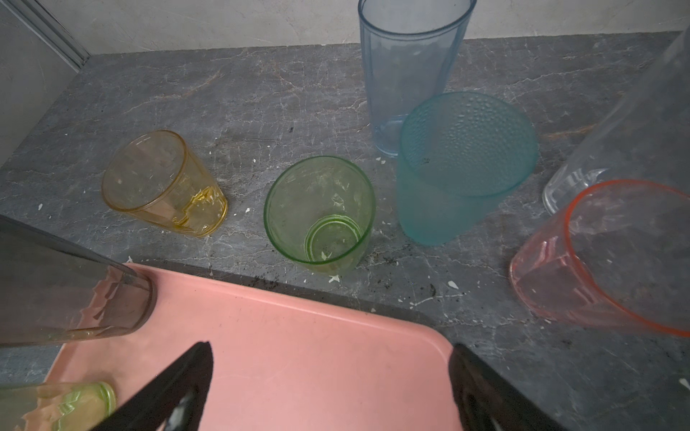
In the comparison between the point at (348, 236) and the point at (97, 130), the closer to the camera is the point at (348, 236).
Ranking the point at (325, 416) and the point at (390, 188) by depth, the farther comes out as the point at (390, 188).
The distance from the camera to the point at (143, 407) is 6.1 cm.
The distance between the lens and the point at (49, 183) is 37.4 cm.
